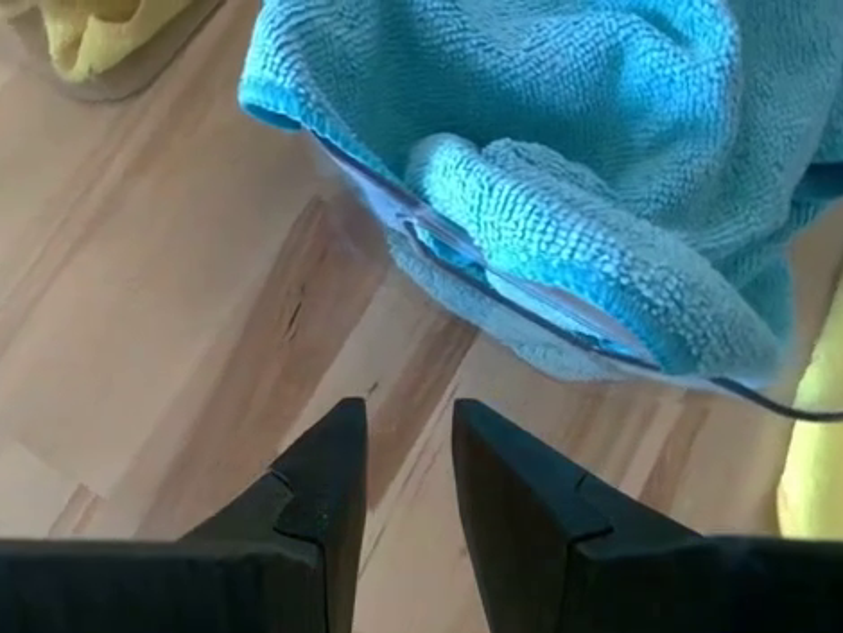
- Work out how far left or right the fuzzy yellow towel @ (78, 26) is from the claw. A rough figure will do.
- 12 centimeters to the left
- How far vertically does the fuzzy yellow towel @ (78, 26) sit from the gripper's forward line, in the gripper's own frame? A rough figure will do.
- 9 centimeters up
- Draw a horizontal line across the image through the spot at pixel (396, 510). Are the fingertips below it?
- no
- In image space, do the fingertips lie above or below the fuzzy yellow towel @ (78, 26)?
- below
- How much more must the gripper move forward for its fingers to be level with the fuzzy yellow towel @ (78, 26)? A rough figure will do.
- roughly 15 centimeters
